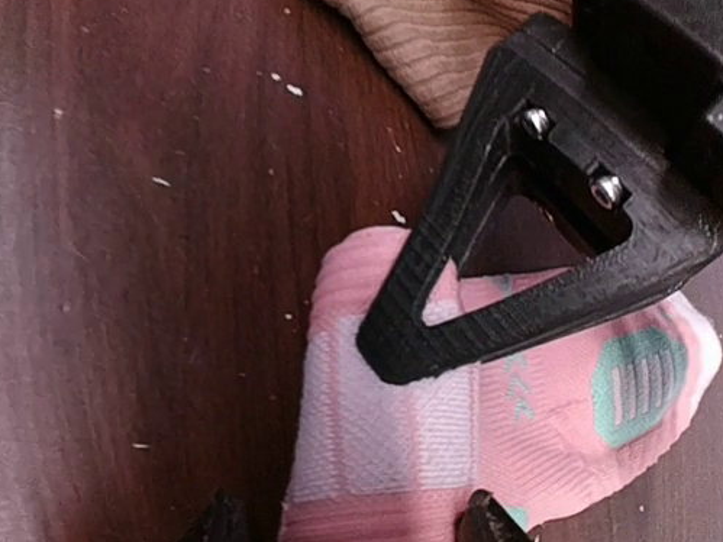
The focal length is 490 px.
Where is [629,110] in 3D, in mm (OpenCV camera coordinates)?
(54, -32, 85)

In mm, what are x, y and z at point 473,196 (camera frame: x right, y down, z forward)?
(23, -16, 101)

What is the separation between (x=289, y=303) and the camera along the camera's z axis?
12.6cm

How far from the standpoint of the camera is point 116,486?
9.5 centimetres

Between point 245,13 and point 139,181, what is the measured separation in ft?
0.221

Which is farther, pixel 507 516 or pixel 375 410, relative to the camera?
pixel 375 410

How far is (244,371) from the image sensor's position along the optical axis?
117 mm

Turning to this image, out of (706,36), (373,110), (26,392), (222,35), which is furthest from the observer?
(373,110)

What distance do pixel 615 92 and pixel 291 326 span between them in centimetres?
9.5

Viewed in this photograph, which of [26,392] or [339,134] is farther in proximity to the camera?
[339,134]

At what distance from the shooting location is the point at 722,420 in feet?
0.827

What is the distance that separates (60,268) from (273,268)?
0.054 m

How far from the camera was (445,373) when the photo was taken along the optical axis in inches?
4.07

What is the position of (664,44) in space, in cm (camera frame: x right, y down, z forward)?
(5.4, -3.9, 6.9)

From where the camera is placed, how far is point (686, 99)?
73 mm

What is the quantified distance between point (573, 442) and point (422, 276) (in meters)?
0.098

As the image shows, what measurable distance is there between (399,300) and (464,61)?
0.109 m

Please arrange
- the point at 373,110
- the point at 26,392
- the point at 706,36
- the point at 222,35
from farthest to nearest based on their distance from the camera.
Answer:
the point at 373,110, the point at 222,35, the point at 26,392, the point at 706,36

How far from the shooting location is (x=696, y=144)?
70 millimetres

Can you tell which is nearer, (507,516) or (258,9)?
(507,516)

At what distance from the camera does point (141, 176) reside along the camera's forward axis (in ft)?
0.371

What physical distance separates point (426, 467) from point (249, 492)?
46 mm

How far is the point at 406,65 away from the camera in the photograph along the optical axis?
15.1 cm
